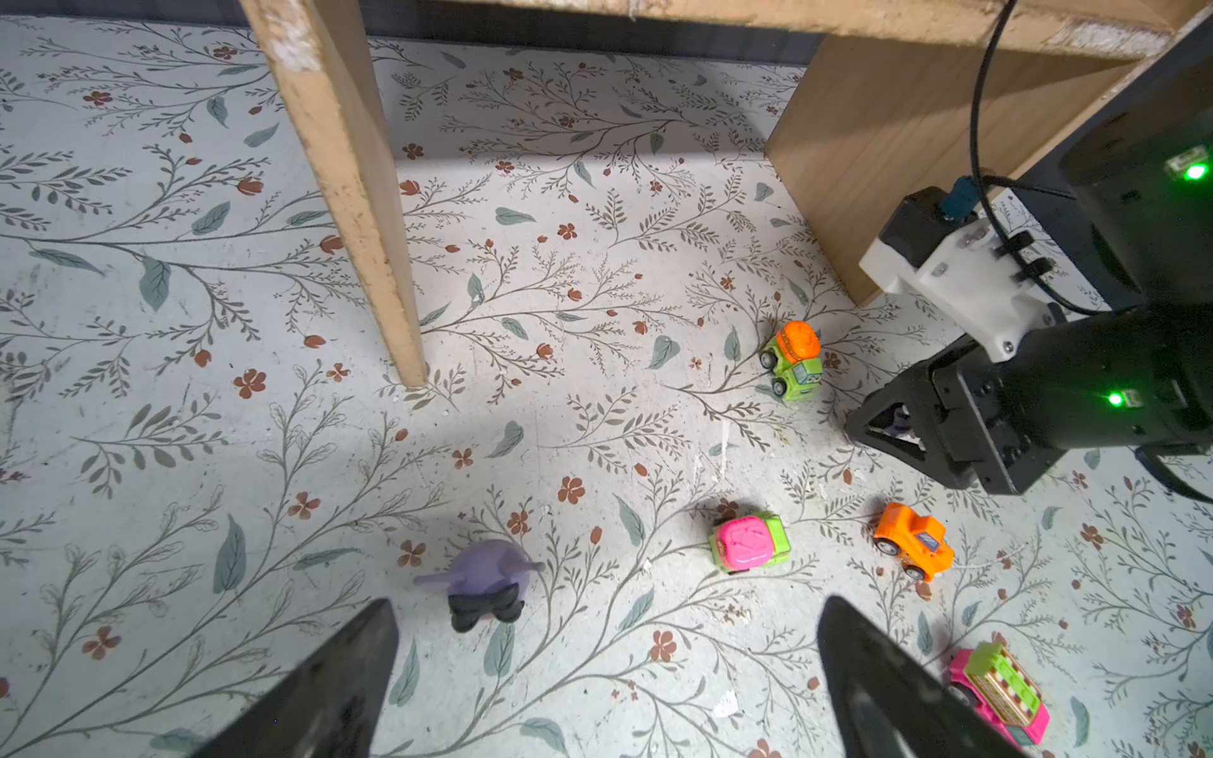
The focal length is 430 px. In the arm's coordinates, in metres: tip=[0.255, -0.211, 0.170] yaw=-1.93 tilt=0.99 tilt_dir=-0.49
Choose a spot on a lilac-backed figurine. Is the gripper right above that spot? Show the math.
Lilac-backed figurine: pixel (486, 580)
Spot straight below the gripper: (543, 631)
Offset right in the image ~ -0.030 m
Offset up in the image ~ 0.018 m
Image right, in the arm's axes = (cos(yaw), sin(yaw)) = (cos(-1.93), sin(-1.93)) = (-0.352, -0.936)
Image up, in the arm's axes = (-sin(yaw), cos(yaw)) = (0.936, -0.352)
Move = offset right * image right + offset up * image up = -0.030 * (-0.352, -0.936) + 0.018 * (0.936, -0.352) = (0.027, 0.022) m
Target = tip + move = (0.255, -0.211) + (0.027, 0.022) = (0.282, -0.189) m
Distance to move = sqrt(0.027**2 + 0.022**2) = 0.035 m
Lined up (within 0.02 m)? 0.035 >= 0.02, so no
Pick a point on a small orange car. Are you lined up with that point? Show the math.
Small orange car: pixel (907, 535)
Spot straight below the gripper: (543, 631)
Offset right in the image ~ 0.231 m
Offset up in the image ~ 0.050 m
Image right, in the arm's axes = (cos(yaw), sin(yaw)) = (cos(-1.93), sin(-1.93)) = (-0.352, -0.936)
Image up, in the arm's axes = (-sin(yaw), cos(yaw)) = (0.936, -0.352)
Move = offset right * image right + offset up * image up = 0.231 * (-0.352, -0.936) + 0.050 * (0.936, -0.352) = (-0.035, -0.234) m
Target = tip + move = (0.255, -0.211) + (-0.035, -0.234) = (0.220, -0.445) m
Distance to move = sqrt((-0.035)**2 + (-0.234)**2) = 0.237 m
Lined up (within 0.02 m)? 0.237 >= 0.02, so no
